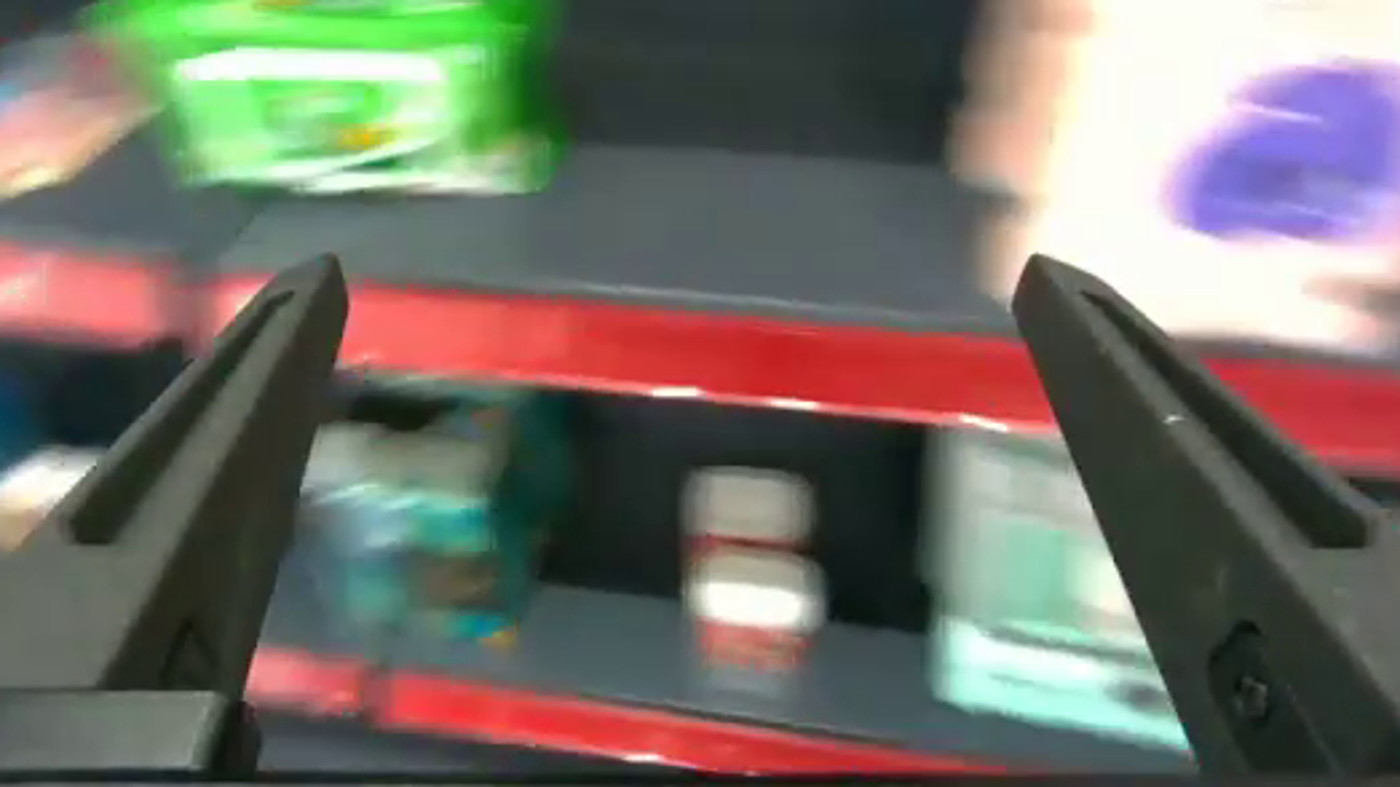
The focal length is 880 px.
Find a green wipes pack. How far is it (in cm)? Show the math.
Position in the image: (343, 81)
Edges: (151, 82), (542, 82)
Size in pixels = 542 - 151 = 391 px
Real size ~ 20.0 cm
Distance from the camera = focal length * real size / size in pixels = 880 * 20.0 / 391 = 45.0 cm
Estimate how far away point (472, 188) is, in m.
0.465
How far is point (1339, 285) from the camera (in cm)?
34.5
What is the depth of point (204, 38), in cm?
42.3
